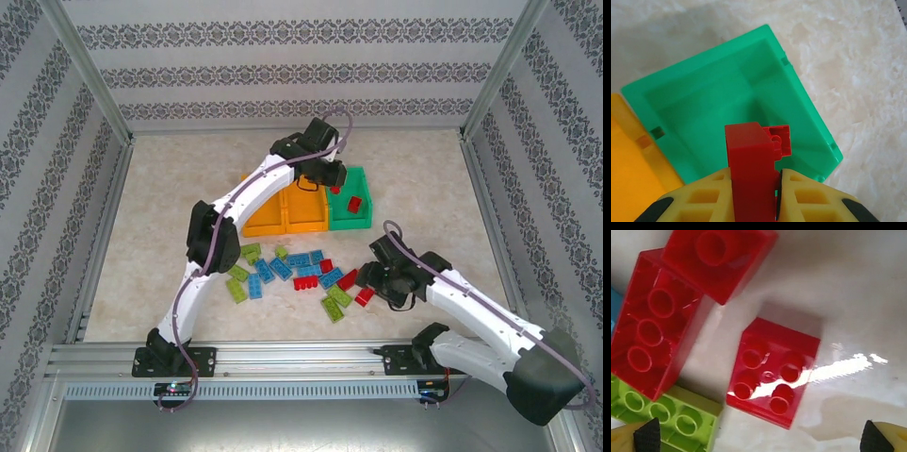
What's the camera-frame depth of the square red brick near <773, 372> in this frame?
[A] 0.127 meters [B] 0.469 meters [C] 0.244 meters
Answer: A
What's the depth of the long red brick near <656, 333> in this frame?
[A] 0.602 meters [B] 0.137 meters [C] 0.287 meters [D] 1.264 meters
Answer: B
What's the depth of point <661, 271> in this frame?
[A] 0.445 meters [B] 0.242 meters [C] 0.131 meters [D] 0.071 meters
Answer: C
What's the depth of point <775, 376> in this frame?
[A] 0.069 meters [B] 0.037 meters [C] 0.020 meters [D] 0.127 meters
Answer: D
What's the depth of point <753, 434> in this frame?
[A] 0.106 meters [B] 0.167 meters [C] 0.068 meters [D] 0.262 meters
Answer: B
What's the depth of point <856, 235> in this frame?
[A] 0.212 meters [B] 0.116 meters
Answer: B
